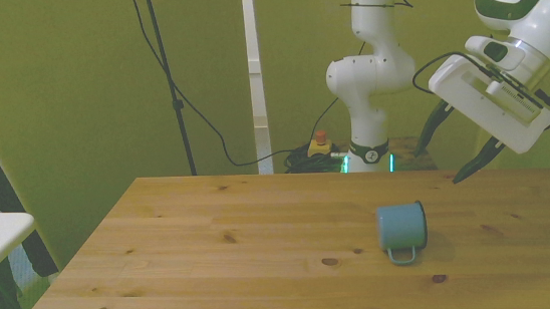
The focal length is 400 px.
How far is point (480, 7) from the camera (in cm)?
61.8
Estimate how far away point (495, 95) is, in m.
0.613
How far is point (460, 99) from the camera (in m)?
0.615
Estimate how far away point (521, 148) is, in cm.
64.2
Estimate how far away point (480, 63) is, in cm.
58.4
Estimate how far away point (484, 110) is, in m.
0.620
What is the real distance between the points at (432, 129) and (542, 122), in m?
0.168
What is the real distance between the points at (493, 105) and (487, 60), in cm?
7.3
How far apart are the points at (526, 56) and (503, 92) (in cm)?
6.0
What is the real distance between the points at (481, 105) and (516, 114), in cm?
5.9
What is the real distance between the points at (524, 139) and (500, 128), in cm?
4.5
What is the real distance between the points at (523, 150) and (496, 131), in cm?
5.8
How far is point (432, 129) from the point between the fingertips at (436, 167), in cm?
7.1
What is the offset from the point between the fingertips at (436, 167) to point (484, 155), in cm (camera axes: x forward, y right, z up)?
-2.6, 7.2, 1.8
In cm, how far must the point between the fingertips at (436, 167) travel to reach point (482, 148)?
7.9
